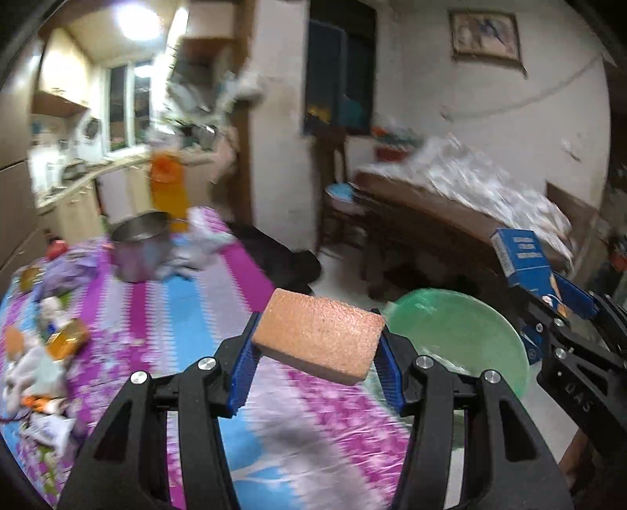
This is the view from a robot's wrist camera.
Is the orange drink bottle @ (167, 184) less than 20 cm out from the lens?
No
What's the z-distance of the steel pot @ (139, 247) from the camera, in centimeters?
32.5
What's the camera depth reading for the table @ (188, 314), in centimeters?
30.7
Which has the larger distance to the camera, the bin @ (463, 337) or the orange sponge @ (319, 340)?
bin
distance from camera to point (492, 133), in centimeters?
119.6
